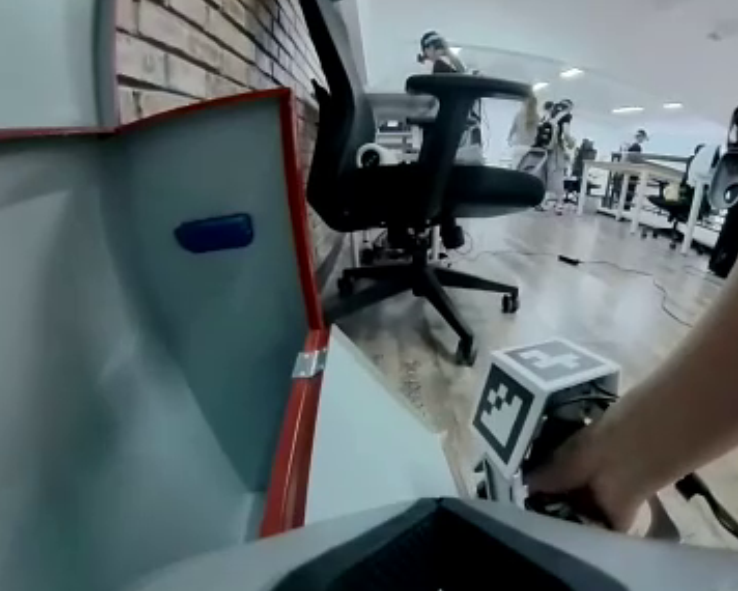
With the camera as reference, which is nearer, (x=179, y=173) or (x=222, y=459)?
(x=179, y=173)

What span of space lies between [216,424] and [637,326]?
4.087ft

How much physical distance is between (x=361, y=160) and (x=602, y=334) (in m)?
0.896

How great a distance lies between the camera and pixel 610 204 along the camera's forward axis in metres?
3.305

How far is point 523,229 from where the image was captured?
2460 mm

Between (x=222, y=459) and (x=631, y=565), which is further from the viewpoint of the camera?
(x=222, y=459)

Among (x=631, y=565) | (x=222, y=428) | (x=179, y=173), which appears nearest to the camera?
(x=631, y=565)

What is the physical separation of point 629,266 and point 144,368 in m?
2.198

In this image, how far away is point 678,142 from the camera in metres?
3.065

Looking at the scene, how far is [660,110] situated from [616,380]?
18.729ft

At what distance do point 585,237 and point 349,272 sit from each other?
7.087 feet

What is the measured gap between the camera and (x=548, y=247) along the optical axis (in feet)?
6.125

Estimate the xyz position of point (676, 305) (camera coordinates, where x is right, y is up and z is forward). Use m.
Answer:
(1.363, 0.007, 1.004)

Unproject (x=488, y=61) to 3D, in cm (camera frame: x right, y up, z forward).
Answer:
(142.8, 318.6, 357.1)

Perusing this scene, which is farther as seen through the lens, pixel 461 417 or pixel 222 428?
pixel 461 417

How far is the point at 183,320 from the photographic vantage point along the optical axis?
0.321 m

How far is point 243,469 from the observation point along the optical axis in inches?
15.77

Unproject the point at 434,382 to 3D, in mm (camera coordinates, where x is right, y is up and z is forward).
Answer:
(147, -199, 685)

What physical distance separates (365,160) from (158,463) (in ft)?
2.552

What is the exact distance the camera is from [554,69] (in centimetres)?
342.5

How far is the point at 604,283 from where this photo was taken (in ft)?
4.132

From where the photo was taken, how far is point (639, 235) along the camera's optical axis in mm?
2539

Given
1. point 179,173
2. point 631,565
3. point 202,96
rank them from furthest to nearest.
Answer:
point 202,96
point 179,173
point 631,565
